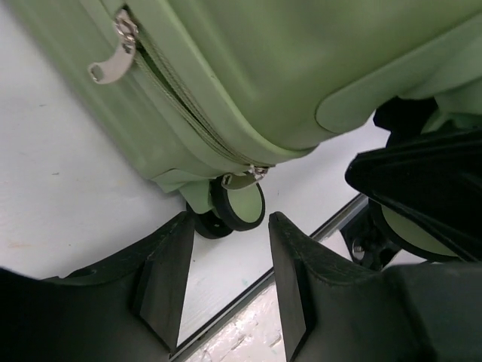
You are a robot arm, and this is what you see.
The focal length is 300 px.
- How far ahead of the fingertips is the luggage, measured along the gripper's pointing direction?
1. 2cm
2. 4cm
- 1.
